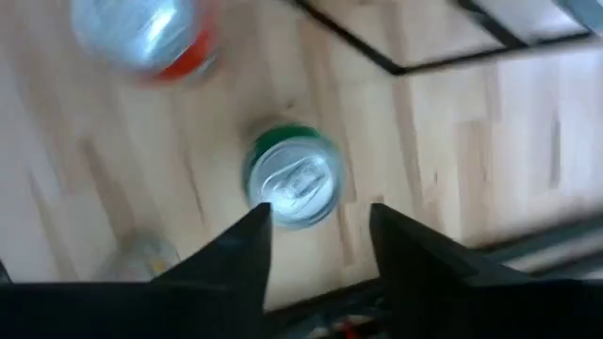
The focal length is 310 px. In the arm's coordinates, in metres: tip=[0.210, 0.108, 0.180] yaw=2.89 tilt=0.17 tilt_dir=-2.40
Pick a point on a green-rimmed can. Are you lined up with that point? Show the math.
Green-rimmed can: pixel (294, 164)
Where the gripper would land: (307, 172)
Offset right in the picture ~ -0.007 m
Offset up in the picture ~ 0.004 m
Picture right, in the arm's axes = (cos(yaw), sin(yaw)) = (cos(2.89), sin(2.89)) = (-0.969, 0.249)
Picture up, in the arm's axes = (-sin(yaw), cos(yaw)) = (-0.249, -0.969)
Move = offset right * picture right + offset up * picture up = -0.007 * (-0.969, 0.249) + 0.004 * (-0.249, -0.969) = (0.006, -0.006) m
New position = tip + move = (0.210, 0.108) + (0.006, -0.006) = (0.216, 0.102) m
Distance to move = sqrt(0.006**2 + (-0.006)**2) = 0.008 m
Lined up (within 0.02 m)? 0.008 < 0.02, so yes
